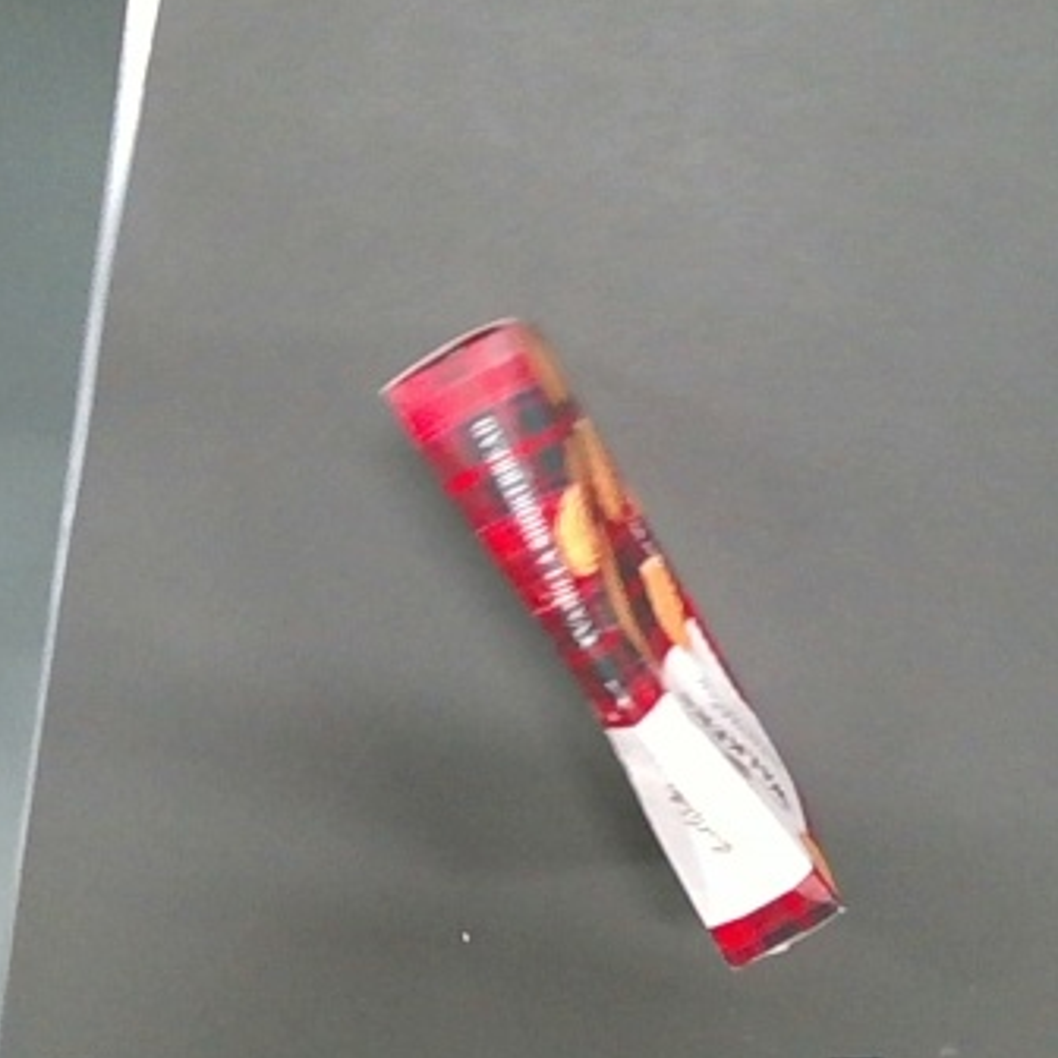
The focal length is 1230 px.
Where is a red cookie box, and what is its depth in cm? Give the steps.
Location: (606, 647)
Edge pixels: (449, 344), (806, 934)
Apparent size = √((806 − 449)² + (934 − 344)²) = 690 px
True size ≈ 21.3 cm
Depth = focal length × true size / apparent size = 1230 × 21.3 / 690 = 38.0 cm
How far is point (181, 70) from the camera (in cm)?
43.2
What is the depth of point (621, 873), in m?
0.496
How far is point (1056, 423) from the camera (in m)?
0.449
